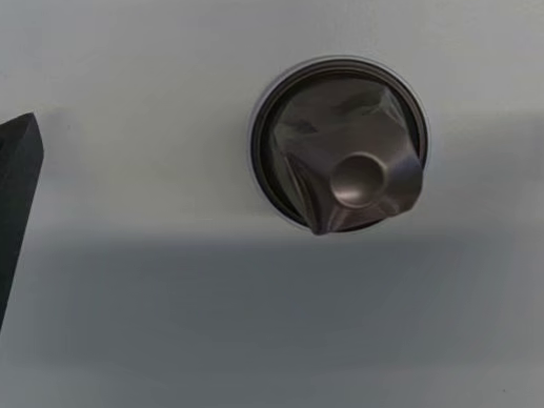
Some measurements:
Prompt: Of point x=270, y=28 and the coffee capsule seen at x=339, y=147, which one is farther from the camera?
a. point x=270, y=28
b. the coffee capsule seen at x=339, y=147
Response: a

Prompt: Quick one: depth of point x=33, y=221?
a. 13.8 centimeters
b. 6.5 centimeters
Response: a

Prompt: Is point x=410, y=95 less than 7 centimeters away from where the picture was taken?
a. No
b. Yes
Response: a

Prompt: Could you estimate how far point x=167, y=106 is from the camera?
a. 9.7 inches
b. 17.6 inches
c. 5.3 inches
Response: c

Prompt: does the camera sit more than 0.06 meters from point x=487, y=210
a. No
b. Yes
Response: b

